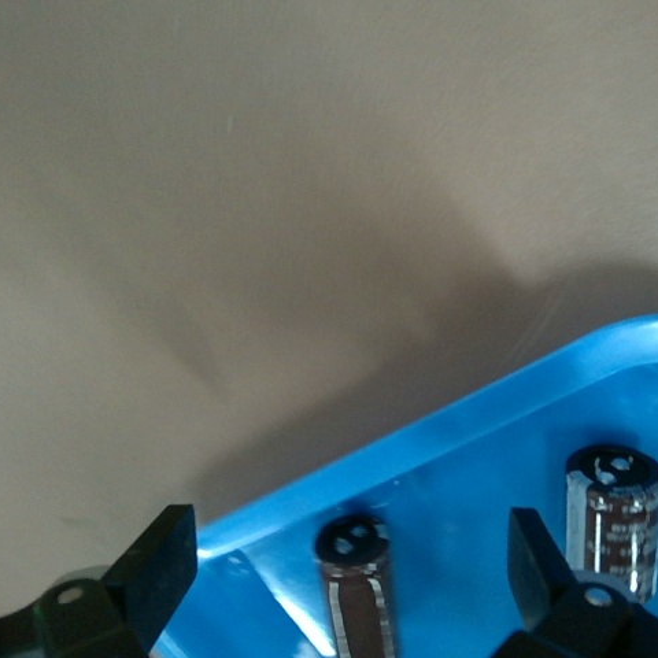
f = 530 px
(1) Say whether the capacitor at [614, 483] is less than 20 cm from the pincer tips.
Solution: Yes.
